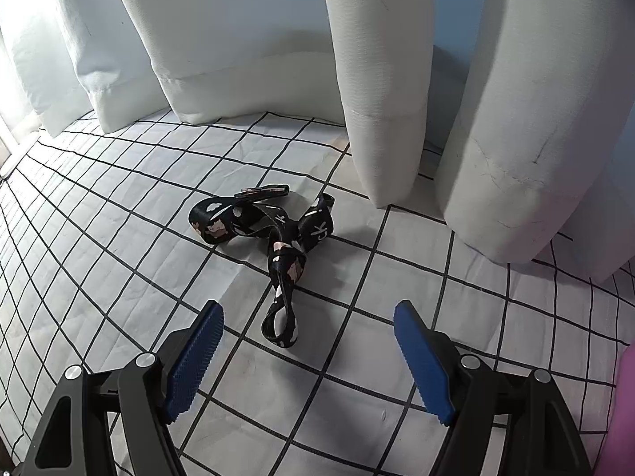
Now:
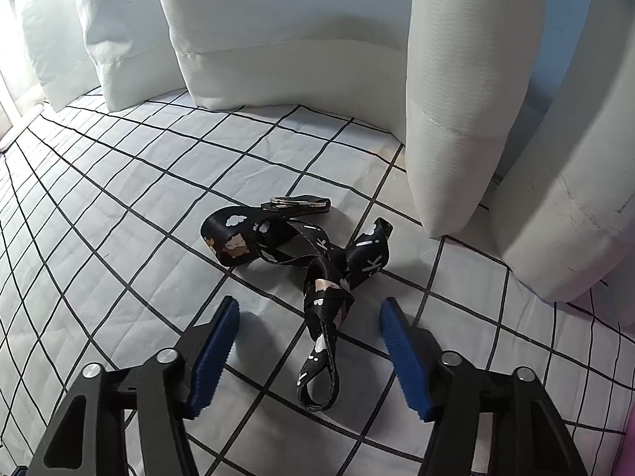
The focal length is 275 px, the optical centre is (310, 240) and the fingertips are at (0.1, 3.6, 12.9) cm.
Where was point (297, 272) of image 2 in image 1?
[264, 242]
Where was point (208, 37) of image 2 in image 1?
[184, 64]
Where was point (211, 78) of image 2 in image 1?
[191, 97]
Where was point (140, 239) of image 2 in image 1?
[142, 234]
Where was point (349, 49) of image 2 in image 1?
[301, 60]
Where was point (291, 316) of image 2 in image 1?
[260, 277]
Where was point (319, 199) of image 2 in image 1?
[280, 185]
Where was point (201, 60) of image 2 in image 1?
[181, 84]
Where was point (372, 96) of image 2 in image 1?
[324, 97]
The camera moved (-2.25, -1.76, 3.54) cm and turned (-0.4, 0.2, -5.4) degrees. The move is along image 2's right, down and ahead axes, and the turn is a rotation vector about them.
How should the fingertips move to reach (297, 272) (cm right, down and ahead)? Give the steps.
Same point in image 1: (264, 242)
Lens distortion: small
Corrected for the turn = (264, 242) rotated by (0.4, -0.2, 5.4) degrees = (263, 236)
Parallax in y = 236 - 272 = -36 px
Pixels from centre = 236 - 240 = -4 px
Depth = (focal length * move down - pixels from centre * move ahead) / parallax = (275 * (-1.76) - (-4) * 3.54) / (-36) = (-484 - (-14.16)) / (-36) = -469.84 / (-36) = 13.1 cm
Right of the camera = (x - centre x) * depth / focal length = (297 - 310) * 13.1 / 275 = -0.6 cm
Down from the camera = (y - centre y) * depth / focal length = (272 - 240) * 13.1 / 275 = 1.5 cm
Offset = (right, down, depth) - fingertips = (-0.6, 1.5, 13.1) - (0.1, 3.6, 12.9) = (-0.7, -2.1, 0.2) cm
Would the fingertips close on that exact spot? no
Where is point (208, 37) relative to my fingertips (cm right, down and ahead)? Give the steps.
Same point in image 1: (184, 64)
Lens distortion: noticeable, but triangulation still works here
Corrected for the turn = (184, 64) rotated by (0.4, -0.2, 5.4) degrees = (200, 50)
Parallax in y = 50 - 37 = 13 px
Pixels from centre = 50 - 240 = -190 px
Depth = (focal length * move down - pixels from centre * move ahead) / parallax = (275 * (-1.76) - (-190) * 3.54) / 13 = (-484 - (-672.6)) / 13 = 188.6 / 13 = 14.5 cm
Right of the camera: about -7.2 cm
Down from the camera: about -14.4 cm
Offset = (right, down, depth) - fingertips = (-7.2, -14.4, 14.5) - (0.1, 3.6, 12.9) = (-7.3, -18.0, 1.6) cm
Would the fingertips close on that exact spot? no
